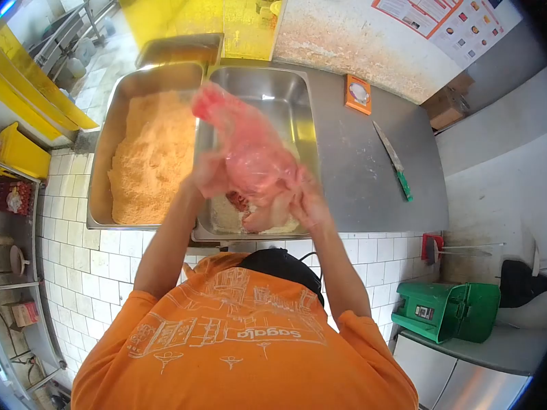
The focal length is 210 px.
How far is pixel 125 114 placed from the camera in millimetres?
529

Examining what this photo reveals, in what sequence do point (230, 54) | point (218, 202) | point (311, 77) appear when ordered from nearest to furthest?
1. point (218, 202)
2. point (230, 54)
3. point (311, 77)

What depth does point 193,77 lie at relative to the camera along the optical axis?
587 millimetres

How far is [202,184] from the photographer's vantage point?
355 millimetres

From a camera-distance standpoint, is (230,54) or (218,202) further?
(230,54)

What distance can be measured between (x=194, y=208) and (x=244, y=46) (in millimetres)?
694

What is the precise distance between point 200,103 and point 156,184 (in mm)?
322

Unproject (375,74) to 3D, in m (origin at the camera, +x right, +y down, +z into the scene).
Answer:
(0.475, -0.590, 0.742)

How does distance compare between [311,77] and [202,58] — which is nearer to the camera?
[202,58]

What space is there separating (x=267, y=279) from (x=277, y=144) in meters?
0.25

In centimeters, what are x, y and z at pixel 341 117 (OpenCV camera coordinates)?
(26.9, -34.0, 73.8)

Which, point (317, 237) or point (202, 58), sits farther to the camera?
point (202, 58)

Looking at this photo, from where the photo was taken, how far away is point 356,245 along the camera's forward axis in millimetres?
1503

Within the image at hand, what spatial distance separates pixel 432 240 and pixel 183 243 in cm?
205.2

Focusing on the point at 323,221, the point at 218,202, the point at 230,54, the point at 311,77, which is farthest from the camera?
the point at 311,77

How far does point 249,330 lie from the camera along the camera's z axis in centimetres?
23.7

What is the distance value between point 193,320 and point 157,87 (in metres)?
0.73

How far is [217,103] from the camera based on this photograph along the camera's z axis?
0.978ft

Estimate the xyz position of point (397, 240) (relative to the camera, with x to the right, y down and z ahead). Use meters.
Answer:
(1.074, 0.303, 1.568)

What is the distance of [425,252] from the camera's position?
153.8cm

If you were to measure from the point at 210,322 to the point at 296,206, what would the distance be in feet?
0.77

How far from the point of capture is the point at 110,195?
0.47 metres

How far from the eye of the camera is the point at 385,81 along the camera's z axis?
766mm
